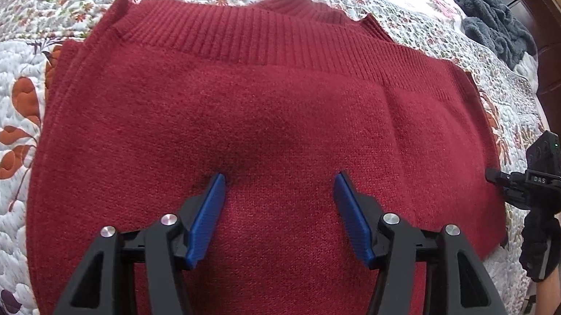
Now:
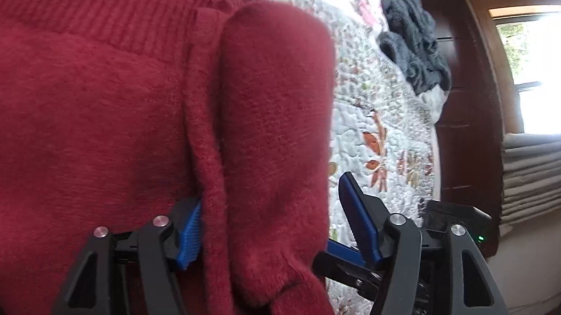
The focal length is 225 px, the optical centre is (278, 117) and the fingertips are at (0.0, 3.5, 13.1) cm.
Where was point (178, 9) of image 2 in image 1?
[335, 40]
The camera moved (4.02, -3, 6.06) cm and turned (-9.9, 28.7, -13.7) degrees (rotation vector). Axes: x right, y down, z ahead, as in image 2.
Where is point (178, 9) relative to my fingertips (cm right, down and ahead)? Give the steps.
In image 1: (335, 40)
Lens distortion: too large to triangulate
Depth ~ 12.3 cm
Right of the camera ~ -6.6 cm
Down from the camera ~ -7.1 cm
From the fingertips = (right, down, depth) - fingertips = (-6.6, -7.1, 12.3) - (0.0, 3.5, 13.1) = (-6.6, -10.6, -0.8) cm
Between the fingers? no
